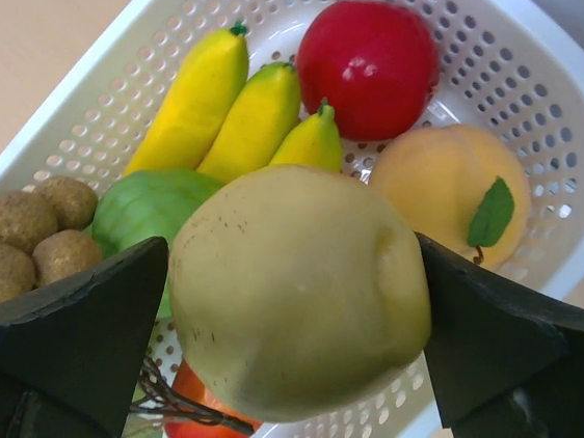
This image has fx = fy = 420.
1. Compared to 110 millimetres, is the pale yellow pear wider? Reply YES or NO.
NO
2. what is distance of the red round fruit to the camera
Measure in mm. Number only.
197
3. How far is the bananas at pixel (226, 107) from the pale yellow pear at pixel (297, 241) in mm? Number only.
114
